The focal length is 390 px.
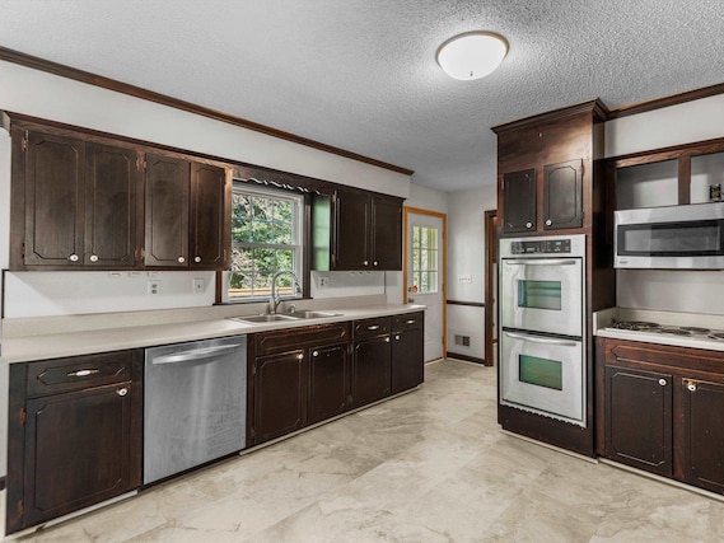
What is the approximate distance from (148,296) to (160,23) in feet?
6.10

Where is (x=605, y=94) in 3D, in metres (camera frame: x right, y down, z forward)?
(1.76, -1.28, 2.76)

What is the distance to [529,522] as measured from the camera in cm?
216

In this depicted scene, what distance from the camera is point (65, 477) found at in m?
2.21

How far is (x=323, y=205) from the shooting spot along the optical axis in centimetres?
406

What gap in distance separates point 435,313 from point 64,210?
4579mm

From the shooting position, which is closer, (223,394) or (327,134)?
(223,394)

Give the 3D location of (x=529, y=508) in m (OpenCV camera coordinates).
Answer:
(1.00, 1.40, 2.28)

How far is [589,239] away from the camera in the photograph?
9.35 ft

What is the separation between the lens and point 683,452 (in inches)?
96.8

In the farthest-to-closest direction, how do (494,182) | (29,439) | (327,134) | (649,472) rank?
(494,182) > (327,134) > (649,472) > (29,439)

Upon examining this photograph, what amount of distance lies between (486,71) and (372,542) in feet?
8.67

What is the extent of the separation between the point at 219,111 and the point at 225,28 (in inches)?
47.1

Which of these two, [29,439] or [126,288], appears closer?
[29,439]

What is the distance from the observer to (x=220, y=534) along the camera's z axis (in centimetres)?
209

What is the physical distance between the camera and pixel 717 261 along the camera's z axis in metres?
2.43

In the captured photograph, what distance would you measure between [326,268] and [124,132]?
202 centimetres

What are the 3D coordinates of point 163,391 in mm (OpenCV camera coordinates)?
(-1261, 763, 2547)

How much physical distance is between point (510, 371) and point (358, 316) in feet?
4.75

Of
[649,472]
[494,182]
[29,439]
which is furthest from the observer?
[494,182]

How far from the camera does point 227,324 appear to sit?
3.07 metres

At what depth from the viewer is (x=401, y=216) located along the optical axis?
4.75m
